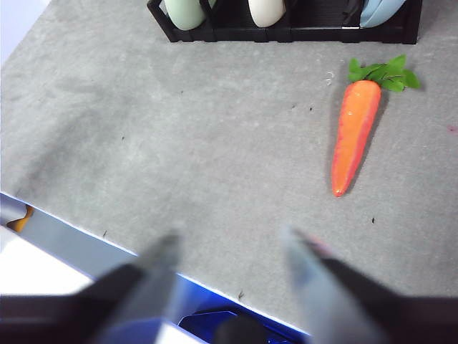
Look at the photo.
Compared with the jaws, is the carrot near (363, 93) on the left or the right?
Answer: Right
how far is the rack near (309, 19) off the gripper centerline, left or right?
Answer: Right: 11.2 centimetres
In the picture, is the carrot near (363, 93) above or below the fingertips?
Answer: Above
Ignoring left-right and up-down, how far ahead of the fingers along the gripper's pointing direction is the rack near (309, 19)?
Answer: 41.4 centimetres
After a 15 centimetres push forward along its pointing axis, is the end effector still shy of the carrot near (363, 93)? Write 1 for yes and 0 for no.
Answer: 1
